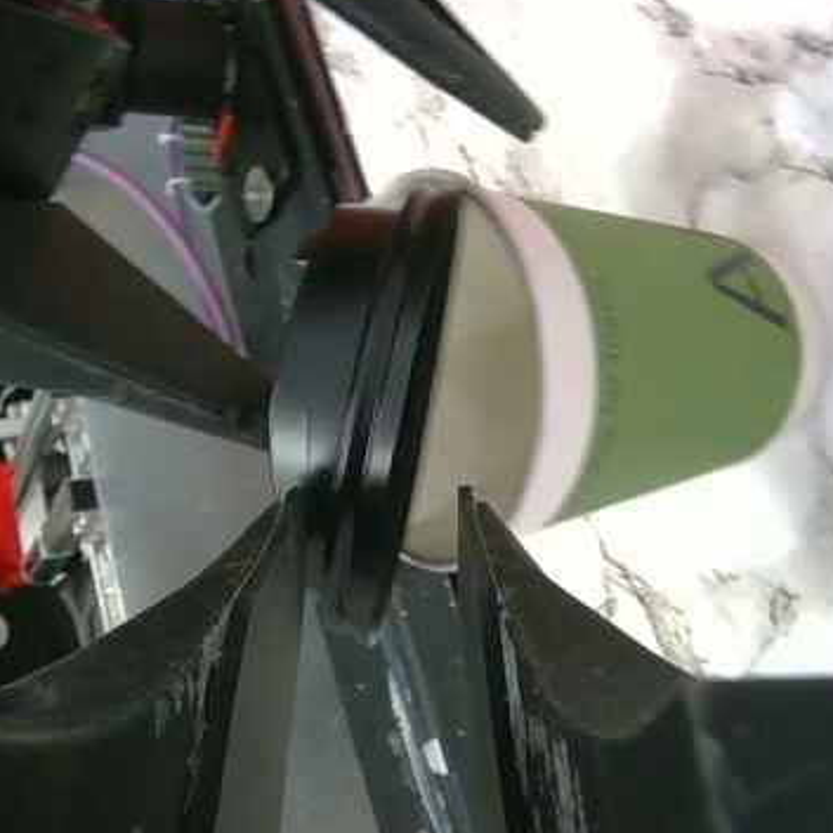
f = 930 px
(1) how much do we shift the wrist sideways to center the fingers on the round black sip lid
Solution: left 5 mm
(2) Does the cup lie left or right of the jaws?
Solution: right
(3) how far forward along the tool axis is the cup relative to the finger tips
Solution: around 40 mm
